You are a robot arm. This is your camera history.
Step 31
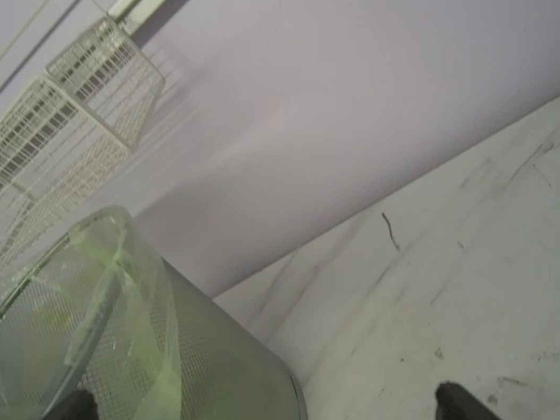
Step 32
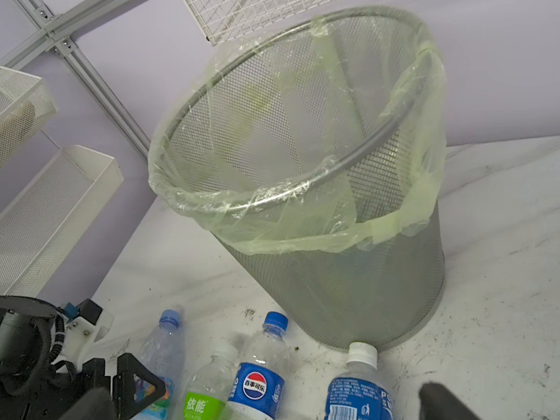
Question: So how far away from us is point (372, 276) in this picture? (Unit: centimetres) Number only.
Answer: 32.5

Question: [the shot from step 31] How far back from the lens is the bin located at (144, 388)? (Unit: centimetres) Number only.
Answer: 23.1

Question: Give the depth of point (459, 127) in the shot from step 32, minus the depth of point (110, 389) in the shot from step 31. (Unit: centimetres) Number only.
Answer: 36.0

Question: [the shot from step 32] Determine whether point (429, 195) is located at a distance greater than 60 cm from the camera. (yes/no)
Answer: no

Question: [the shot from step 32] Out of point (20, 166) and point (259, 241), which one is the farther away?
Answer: point (20, 166)

